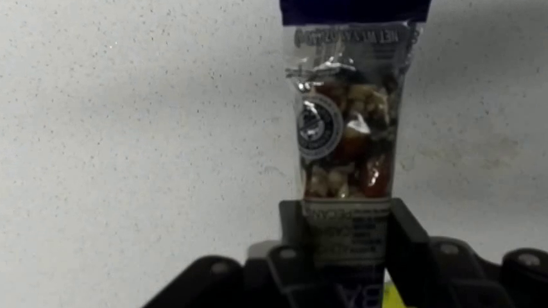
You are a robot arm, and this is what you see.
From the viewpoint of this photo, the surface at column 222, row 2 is 44.1 centimeters away.
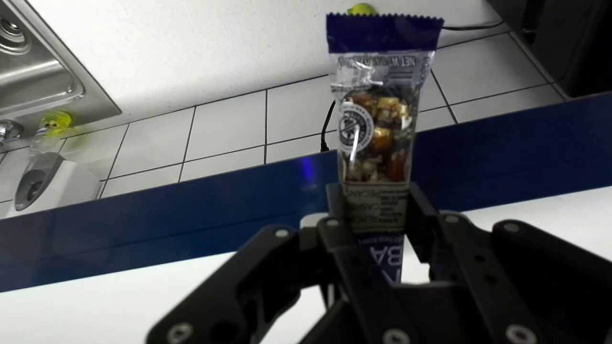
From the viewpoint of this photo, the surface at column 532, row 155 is 22.6 centimeters away.
